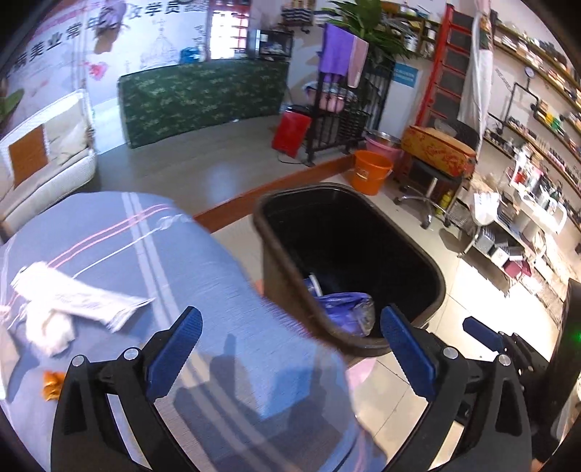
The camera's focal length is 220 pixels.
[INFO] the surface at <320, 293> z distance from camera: 49 centimeters
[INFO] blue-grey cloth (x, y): <203, 276>
